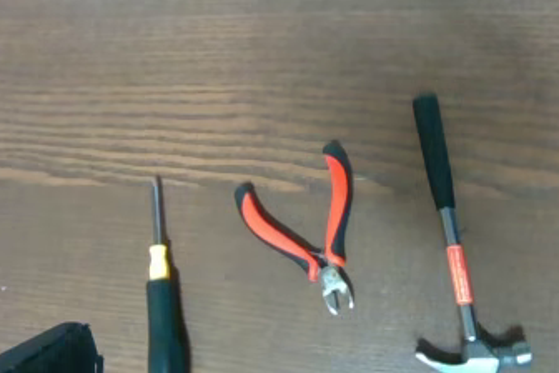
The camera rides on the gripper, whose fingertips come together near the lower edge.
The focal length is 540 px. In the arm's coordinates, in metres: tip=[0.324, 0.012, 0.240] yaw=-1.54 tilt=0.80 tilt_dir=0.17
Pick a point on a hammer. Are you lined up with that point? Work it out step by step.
Hammer: pixel (488, 355)
Spot straight below the gripper: (415, 355)
Error right in the image ~ 0.042 m
Error up in the image ~ 0.001 m
Image right, in the arm's axes = (cos(yaw), sin(yaw)) = (cos(-1.54), sin(-1.54)) = (0.031, -1.000)
Image up, in the arm's axes = (-sin(yaw), cos(yaw)) = (1.000, 0.031)
Move = error right * image right + error up * image up = 0.042 * (0.031, -1.000) + 0.001 * (1.000, 0.031) = (0.002, -0.042) m
Target = tip + move = (0.324, 0.012) + (0.002, -0.042) = (0.326, -0.030) m
Distance to move = sqrt(0.002**2 + (-0.042)**2) = 0.042 m
Lined up (within 0.02 m)? 0.042 >= 0.02, so no
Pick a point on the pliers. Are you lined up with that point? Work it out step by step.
Pliers: pixel (318, 260)
Spot straight below the gripper: (415, 355)
Error right in the image ~ -0.061 m
Error up in the image ~ 0.058 m
Image right, in the arm's axes = (cos(yaw), sin(yaw)) = (cos(-1.54), sin(-1.54)) = (0.031, -1.000)
Image up, in the arm's axes = (-sin(yaw), cos(yaw)) = (1.000, 0.031)
Move = error right * image right + error up * image up = -0.061 * (0.031, -1.000) + 0.058 * (1.000, 0.031) = (0.056, 0.063) m
Target = tip + move = (0.324, 0.012) + (0.056, 0.063) = (0.380, 0.075) m
Distance to move = sqrt(0.056**2 + 0.063**2) = 0.084 m
Lined up (within 0.02 m)? 0.084 >= 0.02, so no
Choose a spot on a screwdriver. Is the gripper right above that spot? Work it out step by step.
Screwdriver: pixel (167, 360)
Spot straight below the gripper: (415, 355)
Error right in the image ~ -0.155 m
Error up in the image ~ -0.004 m
Image right, in the arm's axes = (cos(yaw), sin(yaw)) = (cos(-1.54), sin(-1.54)) = (0.031, -1.000)
Image up, in the arm's axes = (-sin(yaw), cos(yaw)) = (1.000, 0.031)
Move = error right * image right + error up * image up = -0.155 * (0.031, -1.000) + (-0.004) * (1.000, 0.031) = (-0.009, 0.155) m
Target = tip + move = (0.324, 0.012) + (-0.009, 0.155) = (0.315, 0.167) m
Distance to move = sqrt((-0.009)**2 + 0.155**2) = 0.155 m
Lined up (within 0.02 m)? 0.155 >= 0.02, so no
